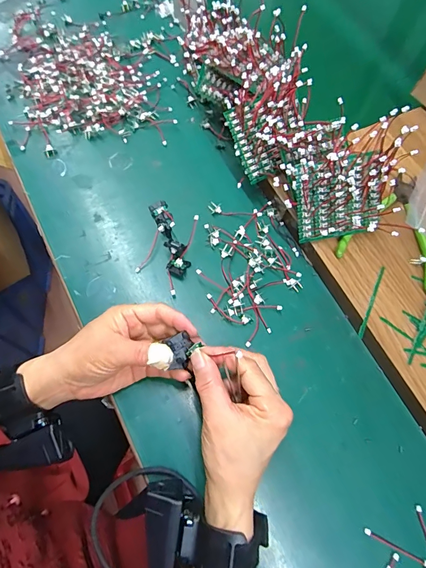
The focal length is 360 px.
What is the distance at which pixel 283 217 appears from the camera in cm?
42.6

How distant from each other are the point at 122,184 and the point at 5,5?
39.1cm

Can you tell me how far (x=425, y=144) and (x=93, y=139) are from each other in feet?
1.397

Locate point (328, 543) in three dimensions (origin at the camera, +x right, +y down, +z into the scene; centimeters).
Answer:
(10.1, 22.7, 31.3)

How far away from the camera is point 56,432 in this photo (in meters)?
0.312

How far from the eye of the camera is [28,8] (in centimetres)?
54.9

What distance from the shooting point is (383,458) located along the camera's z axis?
13.31 inches

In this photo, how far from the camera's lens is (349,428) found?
34.7 centimetres

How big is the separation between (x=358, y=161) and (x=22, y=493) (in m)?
0.507

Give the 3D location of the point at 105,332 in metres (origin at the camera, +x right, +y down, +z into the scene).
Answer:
(-0.093, 0.042, 0.312)

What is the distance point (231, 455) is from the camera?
10.20 inches

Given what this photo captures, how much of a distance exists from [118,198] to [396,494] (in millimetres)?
423

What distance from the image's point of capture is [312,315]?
38.8cm

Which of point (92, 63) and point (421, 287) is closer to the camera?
point (421, 287)

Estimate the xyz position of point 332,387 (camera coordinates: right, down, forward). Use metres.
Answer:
(0.119, 0.104, 0.357)

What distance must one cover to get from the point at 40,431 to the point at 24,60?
50.2cm

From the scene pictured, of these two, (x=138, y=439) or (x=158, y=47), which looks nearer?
(x=138, y=439)

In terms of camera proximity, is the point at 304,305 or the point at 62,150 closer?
the point at 304,305

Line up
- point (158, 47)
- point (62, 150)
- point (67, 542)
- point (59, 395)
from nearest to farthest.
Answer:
1. point (59, 395)
2. point (67, 542)
3. point (62, 150)
4. point (158, 47)

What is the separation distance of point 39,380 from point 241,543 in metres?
0.207

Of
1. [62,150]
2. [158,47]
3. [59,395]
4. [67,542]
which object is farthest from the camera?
[158,47]

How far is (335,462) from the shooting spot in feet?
1.104

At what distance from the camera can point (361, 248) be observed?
39.3 centimetres
